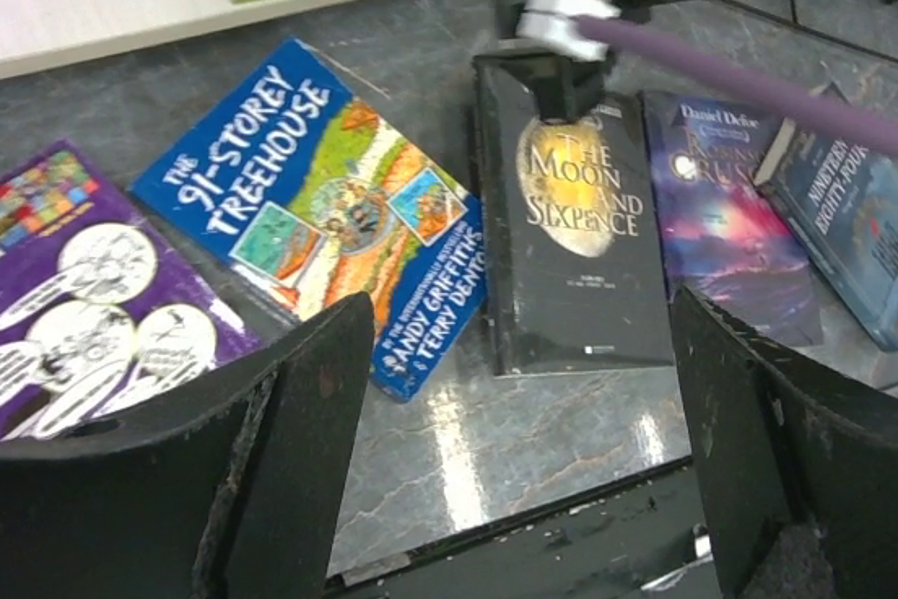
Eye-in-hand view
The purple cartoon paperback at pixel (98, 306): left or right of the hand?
left
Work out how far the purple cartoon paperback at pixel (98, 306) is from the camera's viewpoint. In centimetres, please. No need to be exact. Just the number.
32
